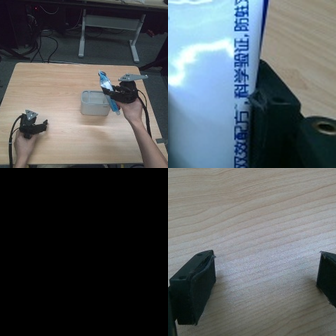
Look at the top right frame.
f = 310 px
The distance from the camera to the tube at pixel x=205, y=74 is 7.7 centimetres.
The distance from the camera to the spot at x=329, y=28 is 42.6 centimetres.
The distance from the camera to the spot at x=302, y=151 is 7.2 centimetres.
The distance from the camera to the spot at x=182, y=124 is 7.7 centimetres.
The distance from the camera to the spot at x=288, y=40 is 40.6 centimetres.
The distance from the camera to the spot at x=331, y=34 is 42.0 centimetres.
